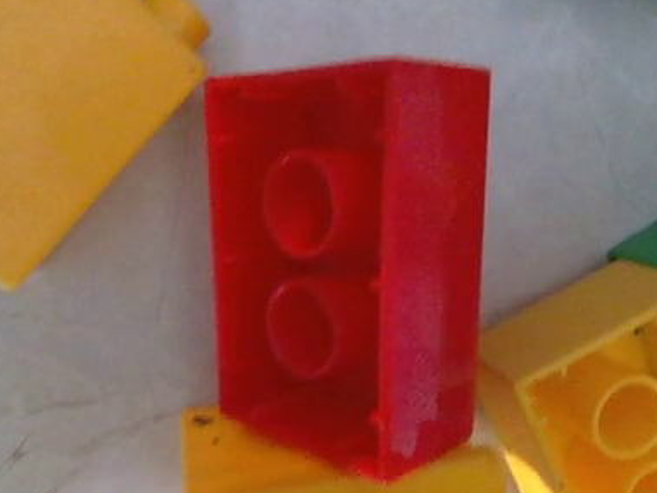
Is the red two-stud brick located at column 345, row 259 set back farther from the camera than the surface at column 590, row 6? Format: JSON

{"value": false}

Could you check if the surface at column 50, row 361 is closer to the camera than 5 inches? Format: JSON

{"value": true}

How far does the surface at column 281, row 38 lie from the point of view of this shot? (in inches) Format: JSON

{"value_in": 4}

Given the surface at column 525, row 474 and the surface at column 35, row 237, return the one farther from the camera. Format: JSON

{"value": "surface at column 525, row 474"}

